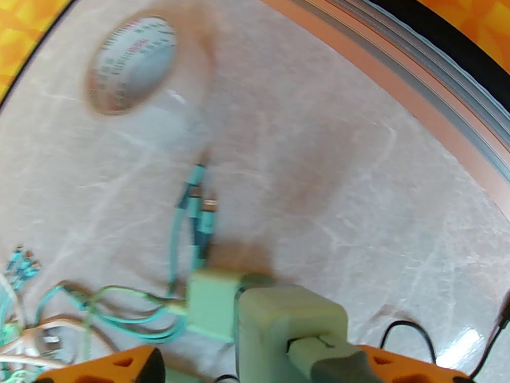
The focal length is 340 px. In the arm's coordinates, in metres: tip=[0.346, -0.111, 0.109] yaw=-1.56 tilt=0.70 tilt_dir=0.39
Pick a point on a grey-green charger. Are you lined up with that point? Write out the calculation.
Grey-green charger: pixel (264, 352)
Where the gripper would land, going straight down: (248, 351)
Offset right in the image ≈ 0.006 m
Offset up in the image ≈ 0.001 m
Image right, in the arm's axes = (cos(yaw), sin(yaw)) = (cos(-1.56), sin(-1.56)) = (0.011, -1.000)
Image up, in the arm's axes = (-sin(yaw), cos(yaw)) = (1.000, 0.011)
Move = offset right × image right + offset up × image up = 0.006 × (0.011, -1.000) + 0.001 × (1.000, 0.011) = (0.001, -0.006) m
Target = tip + move = (0.346, -0.111) + (0.001, -0.006) = (0.347, -0.117) m
Length of the move = √(0.001² + (-0.006)²) = 0.006 m
Lined up (within 0.02 m)? 0.006 < 0.02, so yes
